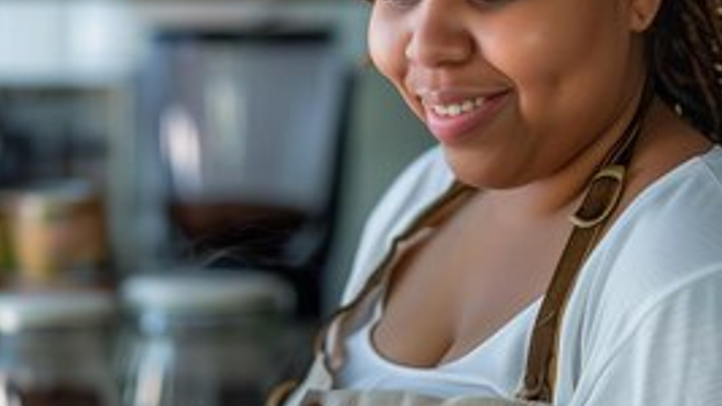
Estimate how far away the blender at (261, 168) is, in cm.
299.8
